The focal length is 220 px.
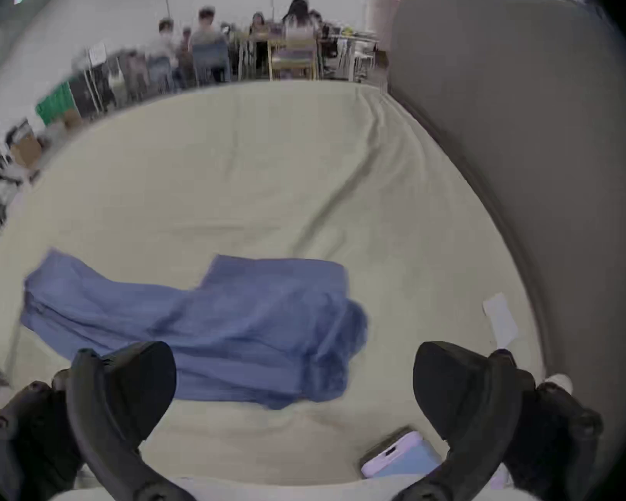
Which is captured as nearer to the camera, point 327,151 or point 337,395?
point 337,395

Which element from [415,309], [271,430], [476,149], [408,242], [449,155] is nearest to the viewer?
[271,430]

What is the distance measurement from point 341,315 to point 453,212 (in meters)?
0.308

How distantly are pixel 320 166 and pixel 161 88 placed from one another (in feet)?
12.055

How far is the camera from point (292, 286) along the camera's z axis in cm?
25.7

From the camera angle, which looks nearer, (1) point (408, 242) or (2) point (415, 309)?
(2) point (415, 309)

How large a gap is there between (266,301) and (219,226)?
15.8 cm

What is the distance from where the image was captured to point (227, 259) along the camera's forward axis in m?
0.286

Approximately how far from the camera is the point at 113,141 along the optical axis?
2.031ft

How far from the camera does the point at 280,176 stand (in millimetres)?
406

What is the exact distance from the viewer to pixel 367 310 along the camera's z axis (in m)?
0.255

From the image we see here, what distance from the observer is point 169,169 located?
43.2 centimetres

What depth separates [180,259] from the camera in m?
0.285

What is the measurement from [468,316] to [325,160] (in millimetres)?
392

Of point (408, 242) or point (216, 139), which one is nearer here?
point (408, 242)

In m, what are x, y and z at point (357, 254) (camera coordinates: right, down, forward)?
(0.063, 0.005, 0.304)

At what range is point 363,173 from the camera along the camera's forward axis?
0.423 m

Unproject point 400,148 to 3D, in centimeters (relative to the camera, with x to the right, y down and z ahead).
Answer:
(23.0, -25.9, 50.4)

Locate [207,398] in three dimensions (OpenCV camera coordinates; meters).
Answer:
(-0.110, 0.162, 0.185)

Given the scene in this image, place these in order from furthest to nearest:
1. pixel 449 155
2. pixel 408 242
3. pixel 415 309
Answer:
pixel 449 155 → pixel 408 242 → pixel 415 309

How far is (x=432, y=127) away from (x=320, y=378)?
0.732 meters

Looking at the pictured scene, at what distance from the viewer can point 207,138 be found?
1.715 ft

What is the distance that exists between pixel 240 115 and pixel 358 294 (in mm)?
708
